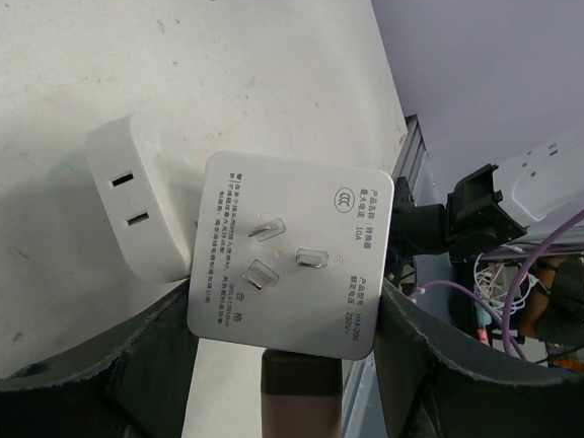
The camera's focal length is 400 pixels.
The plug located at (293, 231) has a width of 5.9 cm.
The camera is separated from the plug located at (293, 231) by 12.1 cm.
